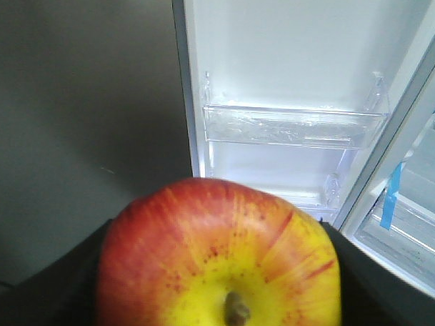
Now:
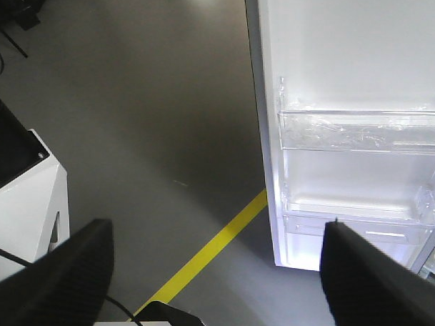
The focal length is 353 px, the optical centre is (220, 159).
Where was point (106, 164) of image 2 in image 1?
[23, 149]
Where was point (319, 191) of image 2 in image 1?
[242, 179]
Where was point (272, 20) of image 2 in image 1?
[197, 17]
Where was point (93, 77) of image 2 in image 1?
[9, 54]
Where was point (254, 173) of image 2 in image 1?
[184, 161]
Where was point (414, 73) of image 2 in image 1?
[323, 75]
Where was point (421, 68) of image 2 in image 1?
[329, 71]
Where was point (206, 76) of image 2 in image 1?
[135, 60]
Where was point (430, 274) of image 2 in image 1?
hidden
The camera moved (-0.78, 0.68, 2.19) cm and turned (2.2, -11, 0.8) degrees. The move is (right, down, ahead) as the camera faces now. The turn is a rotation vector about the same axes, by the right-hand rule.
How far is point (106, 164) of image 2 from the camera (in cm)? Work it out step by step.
Match in image 1: (23, 149)
Lens distortion: small
With the camera's turn undone = (23, 149) rotated by (-2.2, 11, -0.8) degrees = (104, 165)
Disparity in x = 104 - 106 = -2 px, too small to triangulate
Depth ≈ 157.9 cm
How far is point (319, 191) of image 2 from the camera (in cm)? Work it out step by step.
Match in image 1: (242, 179)
Lens distortion: small
With the camera's turn undone = (242, 179) rotated by (-2.2, 11, -0.8) degrees = (312, 193)
Disparity in x = 312 - 319 = -7 px, too small to triangulate
Depth ≈ 74.3 cm
